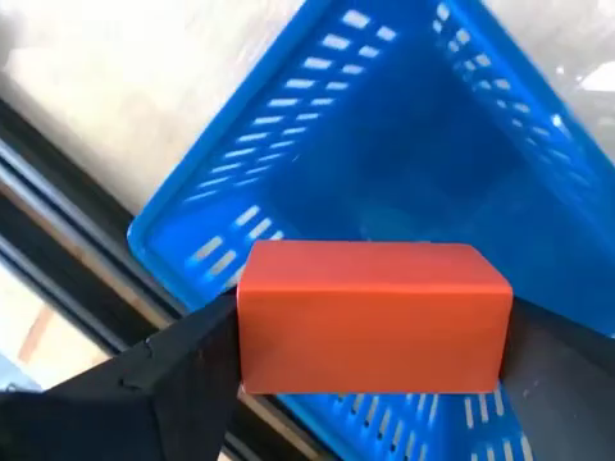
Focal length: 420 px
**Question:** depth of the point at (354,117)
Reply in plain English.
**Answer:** That's 146 mm.

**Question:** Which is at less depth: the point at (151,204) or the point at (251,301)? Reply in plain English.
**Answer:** The point at (251,301) is nearer the lens.

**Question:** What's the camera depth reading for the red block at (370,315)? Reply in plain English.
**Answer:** Approximately 87 mm.

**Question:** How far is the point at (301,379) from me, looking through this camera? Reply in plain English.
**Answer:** 94 mm from the camera.

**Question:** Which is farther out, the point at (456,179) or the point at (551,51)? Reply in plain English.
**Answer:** That would be the point at (456,179).

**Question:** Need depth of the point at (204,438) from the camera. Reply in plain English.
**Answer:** I'd estimate 79 mm.

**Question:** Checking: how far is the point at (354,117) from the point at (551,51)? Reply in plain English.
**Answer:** roughly 64 mm

